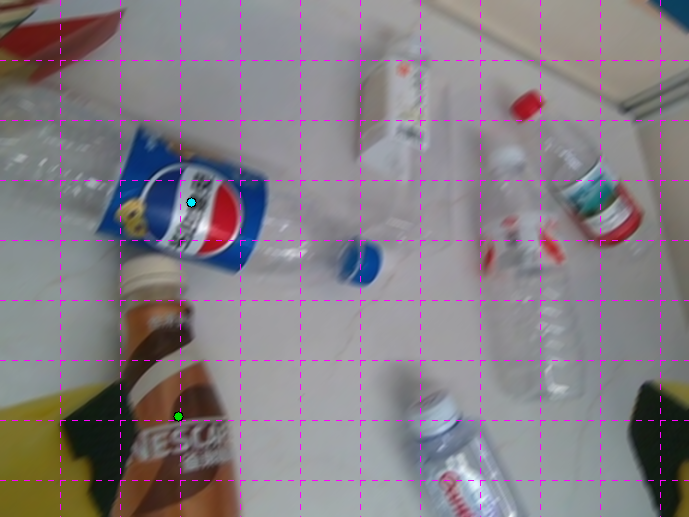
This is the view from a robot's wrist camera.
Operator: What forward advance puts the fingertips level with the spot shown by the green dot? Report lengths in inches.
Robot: Approximately 3.7 inches.
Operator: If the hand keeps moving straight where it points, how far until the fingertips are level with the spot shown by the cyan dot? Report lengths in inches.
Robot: Approximately 6.7 inches.
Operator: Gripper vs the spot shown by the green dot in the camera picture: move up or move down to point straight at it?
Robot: Down from the camera's view.
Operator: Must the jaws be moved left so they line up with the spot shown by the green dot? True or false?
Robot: true
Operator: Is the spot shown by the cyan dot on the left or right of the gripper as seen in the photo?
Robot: Left!
